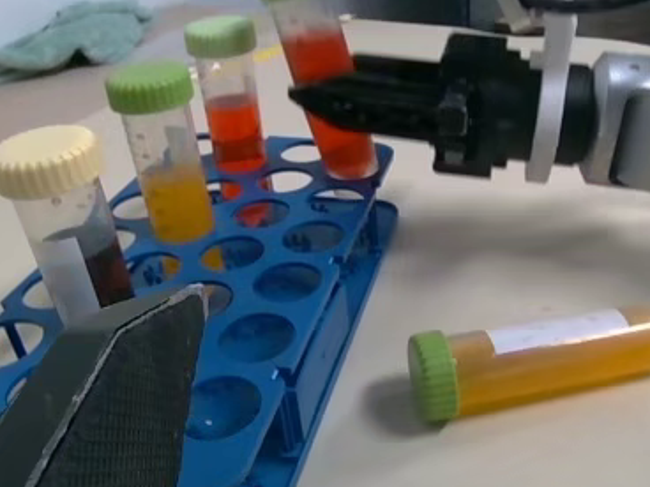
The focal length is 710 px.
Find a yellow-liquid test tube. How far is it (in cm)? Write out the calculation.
Position in the image: (470, 373)
Endpoints: (543, 322), (558, 395)
Size in pixels = sqrt((558 - 543)^2 + (395 - 322)^2) = 75 px
Physical size: about 2.9 cm
Depth = focal length * physical size / size in pixels = 710 * 2.9 / 75 = 27.5 cm
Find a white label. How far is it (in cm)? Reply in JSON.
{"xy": [603, 323], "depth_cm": 27.0}
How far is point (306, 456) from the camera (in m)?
0.26
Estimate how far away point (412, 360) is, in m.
0.26
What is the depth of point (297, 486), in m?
0.25
